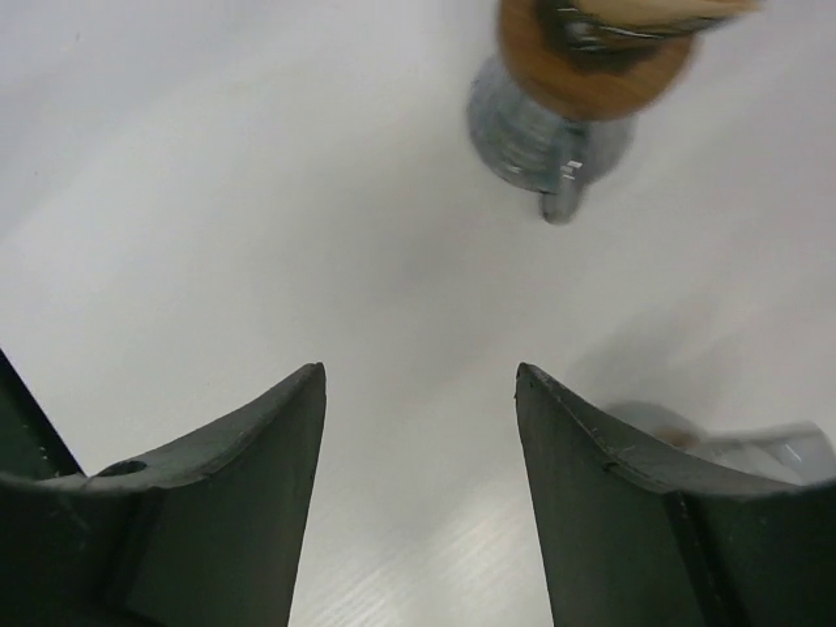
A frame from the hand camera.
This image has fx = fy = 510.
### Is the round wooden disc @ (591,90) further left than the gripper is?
No.

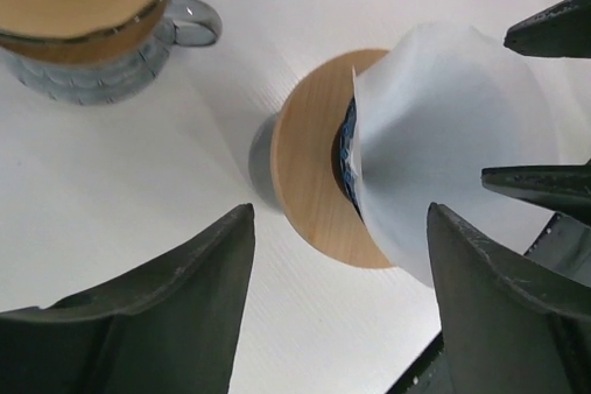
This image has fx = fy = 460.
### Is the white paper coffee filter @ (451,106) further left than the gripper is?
No.

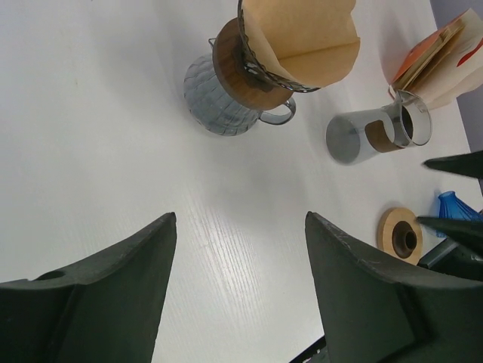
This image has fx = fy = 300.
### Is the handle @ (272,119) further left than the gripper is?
No.

